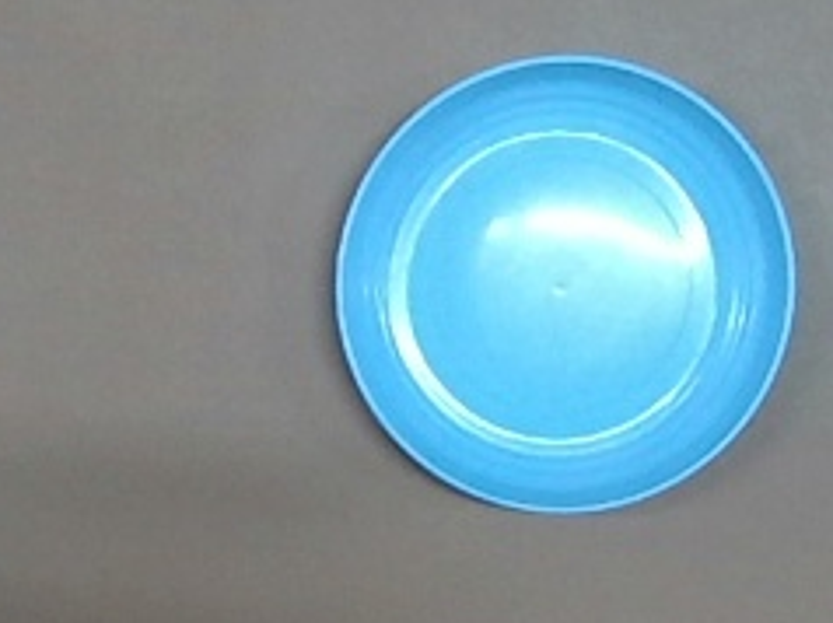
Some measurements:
Tell me if the blue plate would slide into a 0.4 meters opening without touching the sides. Yes or no?

Yes.

Estimate how far from the lens the blue plate is. Use a full sentence.

The camera sees the blue plate at a depth of 0.603 meters.

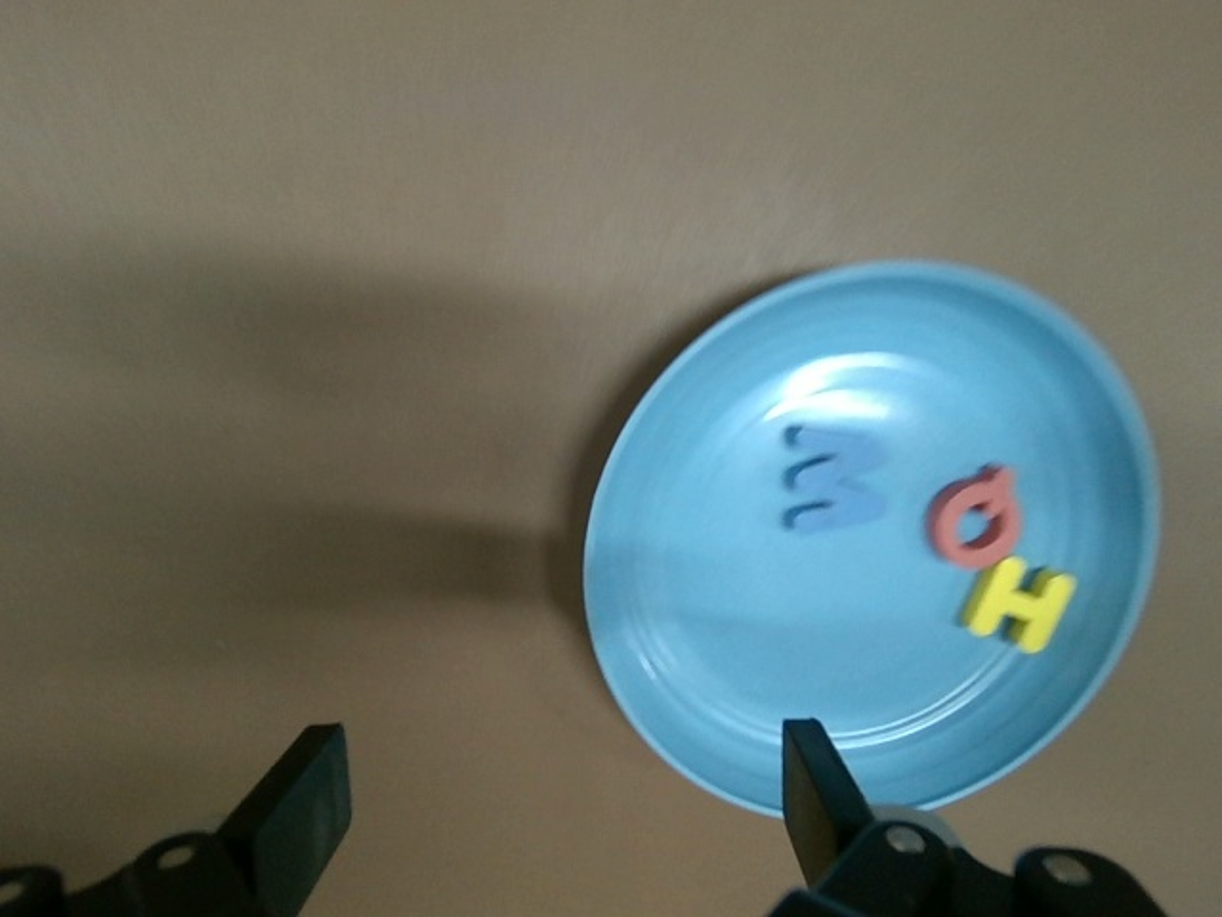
Estimate how far from the lens the blue plate is. Use a full sentence.

The camera sees the blue plate at a depth of 0.264 meters.

